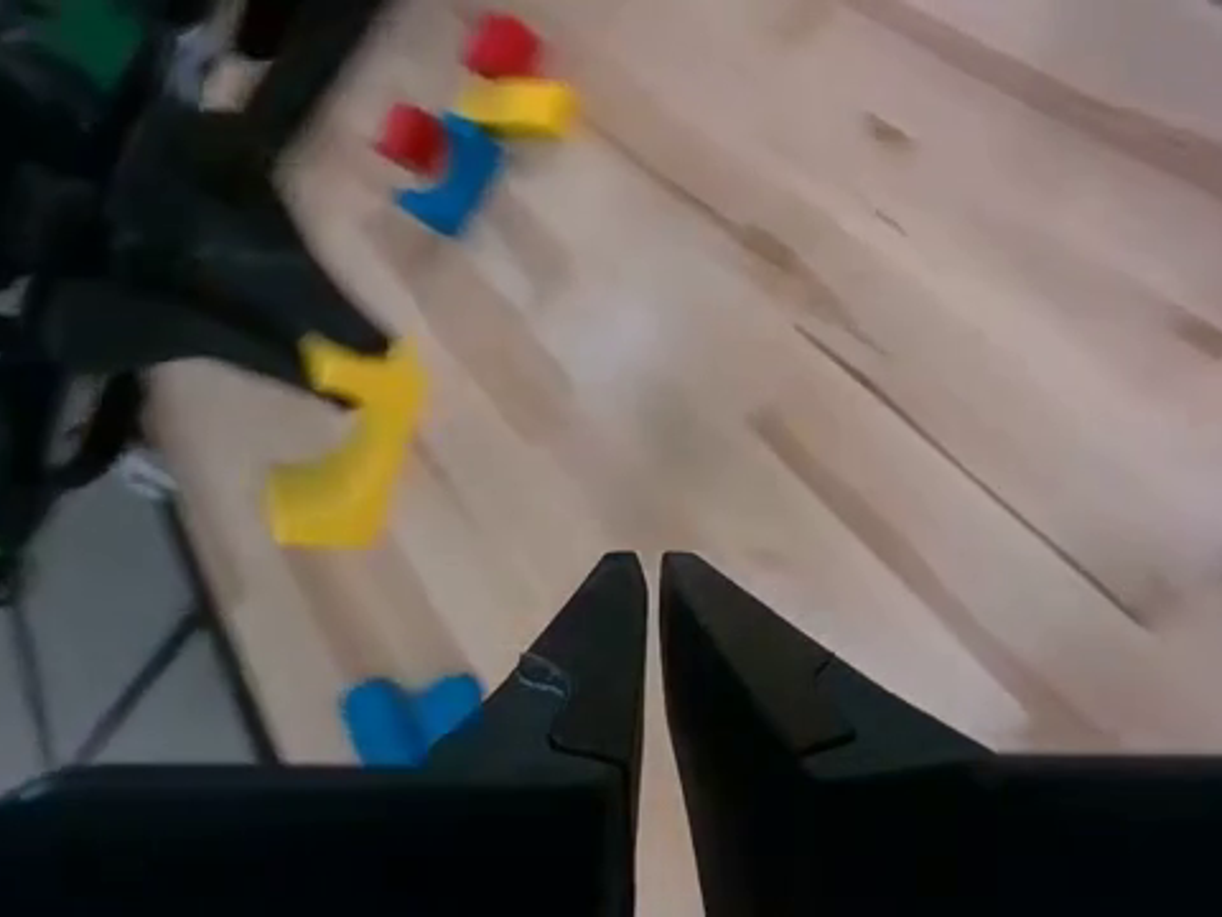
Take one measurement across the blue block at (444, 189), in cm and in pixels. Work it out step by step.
Physical span ≈ 5.9 cm
Edge pixels: (425, 222), (480, 130)
Apparent span = √((480 − 425)² + (222 − 130)²) = 107 px
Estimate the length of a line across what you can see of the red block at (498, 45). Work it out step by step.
Physical span ≈ 4.0 cm
Edge pixels: (467, 45), (538, 45)
Apparent span = 538 − 467 = 71 px
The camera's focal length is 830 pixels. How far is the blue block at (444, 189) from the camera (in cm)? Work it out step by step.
Depth = focal length × physical span / apparent span = 830 × 5.9 / 107 = 45.8 cm
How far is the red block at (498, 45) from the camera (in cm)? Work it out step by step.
Depth = focal length × physical span / apparent span = 830 × 4.0 / 71 = 46.8 cm
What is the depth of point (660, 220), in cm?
39.9
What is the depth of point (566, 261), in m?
0.43
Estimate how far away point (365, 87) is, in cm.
56.2
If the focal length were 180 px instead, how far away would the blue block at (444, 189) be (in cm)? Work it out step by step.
Depth = focal length × physical span / apparent span = 180 × 5.9 / 107 = 9.9 cm
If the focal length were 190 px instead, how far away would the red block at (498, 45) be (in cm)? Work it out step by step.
Depth = focal length × physical span / apparent span = 190 × 4.0 / 71 = 10.7 cm
